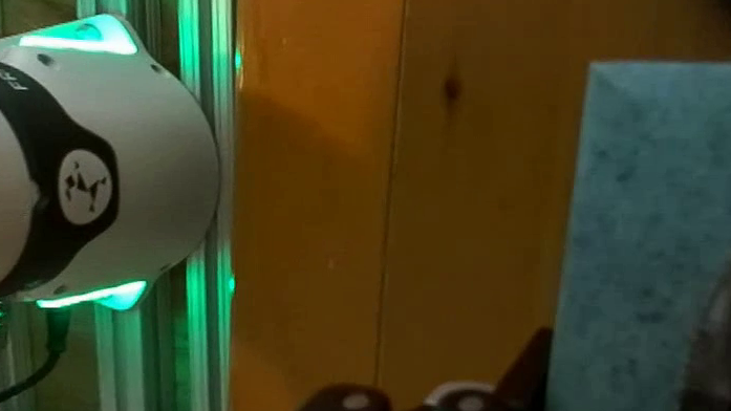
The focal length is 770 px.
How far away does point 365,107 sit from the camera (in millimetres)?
368

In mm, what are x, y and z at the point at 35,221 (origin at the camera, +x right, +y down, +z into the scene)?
(-154, 8, 371)

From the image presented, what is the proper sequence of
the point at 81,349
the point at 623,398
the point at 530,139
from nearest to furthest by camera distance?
the point at 623,398
the point at 530,139
the point at 81,349

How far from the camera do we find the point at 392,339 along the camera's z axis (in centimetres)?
37.9

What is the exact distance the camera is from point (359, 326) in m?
0.384

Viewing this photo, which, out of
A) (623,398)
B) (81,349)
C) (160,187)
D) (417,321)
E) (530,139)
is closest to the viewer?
(623,398)

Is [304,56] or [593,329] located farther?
[304,56]

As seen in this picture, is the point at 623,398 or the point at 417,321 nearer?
the point at 623,398

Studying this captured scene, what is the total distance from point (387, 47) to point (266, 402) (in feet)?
0.633

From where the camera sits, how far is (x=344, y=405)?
0.402 feet

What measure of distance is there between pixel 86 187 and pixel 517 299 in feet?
0.723

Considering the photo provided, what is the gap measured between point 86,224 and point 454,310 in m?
0.191

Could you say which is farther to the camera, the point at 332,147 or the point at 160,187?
the point at 160,187

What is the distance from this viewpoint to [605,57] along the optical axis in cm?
33.1

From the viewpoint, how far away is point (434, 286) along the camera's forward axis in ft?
1.209

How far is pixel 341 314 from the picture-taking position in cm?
38.6

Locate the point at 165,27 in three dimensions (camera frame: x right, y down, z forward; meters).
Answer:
(-0.129, -0.115, 0.521)

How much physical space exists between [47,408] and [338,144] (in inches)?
14.16

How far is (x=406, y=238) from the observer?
37.0 cm

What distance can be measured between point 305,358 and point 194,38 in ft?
0.713

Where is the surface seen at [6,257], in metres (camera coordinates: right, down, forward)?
(-0.166, 0.025, 0.367)

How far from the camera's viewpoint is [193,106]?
49.1 centimetres

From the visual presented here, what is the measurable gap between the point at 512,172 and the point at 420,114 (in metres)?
0.050
